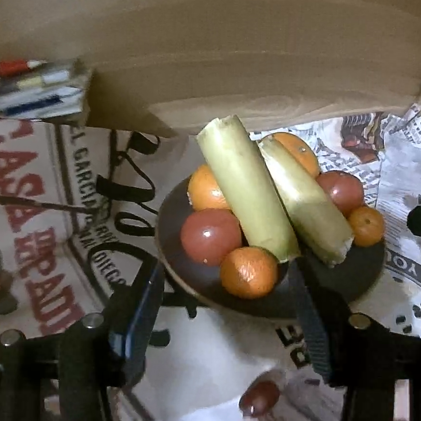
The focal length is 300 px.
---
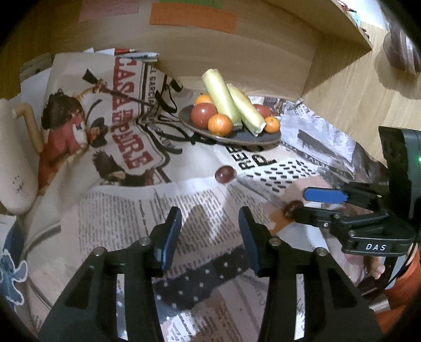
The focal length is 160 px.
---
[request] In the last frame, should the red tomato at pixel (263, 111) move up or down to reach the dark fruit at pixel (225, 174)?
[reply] down
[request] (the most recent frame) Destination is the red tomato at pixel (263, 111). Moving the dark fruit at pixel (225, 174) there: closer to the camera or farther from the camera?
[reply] farther
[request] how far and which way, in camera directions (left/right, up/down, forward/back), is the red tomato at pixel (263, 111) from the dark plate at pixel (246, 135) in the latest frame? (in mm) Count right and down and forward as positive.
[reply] [42, -56, 16]
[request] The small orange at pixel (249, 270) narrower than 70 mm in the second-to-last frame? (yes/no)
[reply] Yes.
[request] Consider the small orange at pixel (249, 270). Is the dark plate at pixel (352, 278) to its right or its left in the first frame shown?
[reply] right
